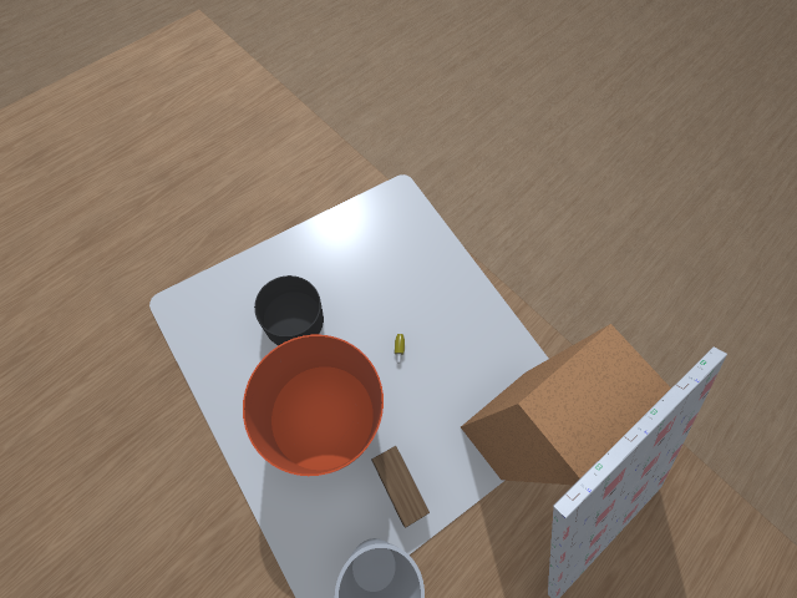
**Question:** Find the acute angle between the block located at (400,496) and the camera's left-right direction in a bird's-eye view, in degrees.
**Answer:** 62

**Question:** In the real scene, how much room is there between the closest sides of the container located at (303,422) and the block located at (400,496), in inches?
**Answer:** 0.5

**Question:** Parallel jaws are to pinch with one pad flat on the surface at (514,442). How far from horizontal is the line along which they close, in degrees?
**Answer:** 0

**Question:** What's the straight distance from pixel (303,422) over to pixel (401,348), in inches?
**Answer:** 5.4

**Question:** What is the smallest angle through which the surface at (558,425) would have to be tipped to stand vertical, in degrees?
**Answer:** 90

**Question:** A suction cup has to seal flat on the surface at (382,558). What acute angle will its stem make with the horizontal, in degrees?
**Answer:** 90

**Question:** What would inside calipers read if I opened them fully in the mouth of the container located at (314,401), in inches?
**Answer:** 4.6

